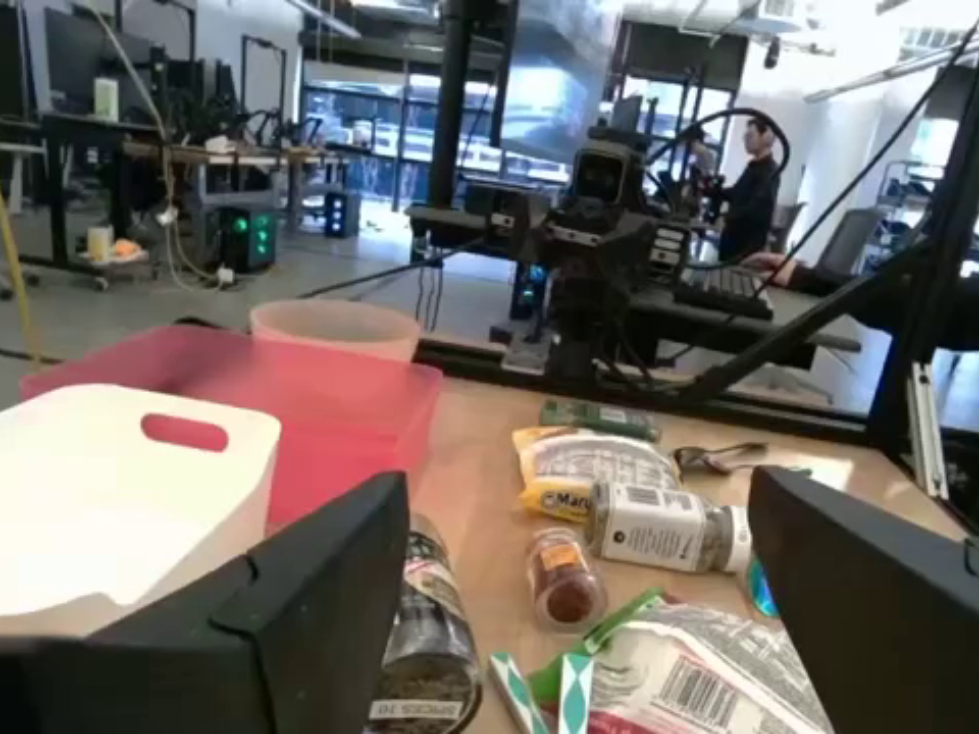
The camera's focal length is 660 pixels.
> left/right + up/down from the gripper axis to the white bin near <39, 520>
left: 28.4 centimeters / down: 15.3 centimeters
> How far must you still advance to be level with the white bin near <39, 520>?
22.8 centimeters
